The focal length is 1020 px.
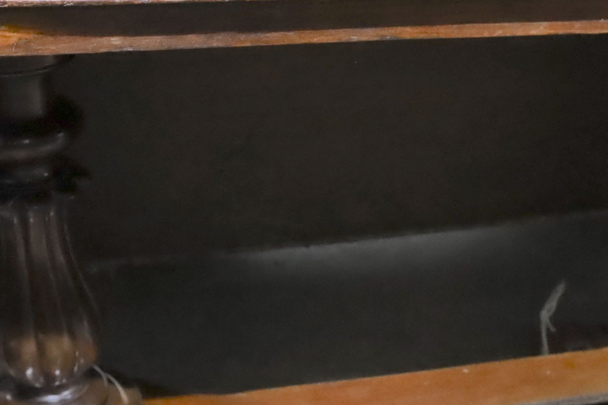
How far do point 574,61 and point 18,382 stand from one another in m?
1.09

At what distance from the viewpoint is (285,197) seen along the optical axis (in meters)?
1.83

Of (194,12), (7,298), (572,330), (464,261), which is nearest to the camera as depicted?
(194,12)

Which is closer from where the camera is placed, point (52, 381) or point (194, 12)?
point (194, 12)

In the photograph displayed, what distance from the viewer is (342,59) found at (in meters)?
1.73

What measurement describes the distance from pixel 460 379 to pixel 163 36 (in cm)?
77

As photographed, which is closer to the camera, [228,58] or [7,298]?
[7,298]

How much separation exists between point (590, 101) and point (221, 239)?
72cm

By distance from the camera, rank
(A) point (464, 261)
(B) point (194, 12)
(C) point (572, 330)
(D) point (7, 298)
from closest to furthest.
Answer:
1. (B) point (194, 12)
2. (D) point (7, 298)
3. (C) point (572, 330)
4. (A) point (464, 261)

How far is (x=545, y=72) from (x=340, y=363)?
2.07ft

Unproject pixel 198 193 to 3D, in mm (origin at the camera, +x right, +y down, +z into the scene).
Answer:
(-180, -15, 1793)

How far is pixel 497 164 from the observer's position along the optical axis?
1870mm

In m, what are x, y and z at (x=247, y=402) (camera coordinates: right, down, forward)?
(-0.07, 0.27, 1.40)

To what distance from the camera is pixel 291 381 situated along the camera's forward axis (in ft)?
5.52

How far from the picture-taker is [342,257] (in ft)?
6.24

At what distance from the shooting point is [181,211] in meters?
1.80

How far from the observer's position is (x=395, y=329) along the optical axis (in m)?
1.81

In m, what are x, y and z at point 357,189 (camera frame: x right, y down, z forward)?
(0.10, -0.02, 1.85)

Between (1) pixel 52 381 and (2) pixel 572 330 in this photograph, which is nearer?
(1) pixel 52 381

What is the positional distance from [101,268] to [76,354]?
56 centimetres

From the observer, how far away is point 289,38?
87 cm

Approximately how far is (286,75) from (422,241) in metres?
0.43

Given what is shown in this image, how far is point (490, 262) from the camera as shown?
193cm
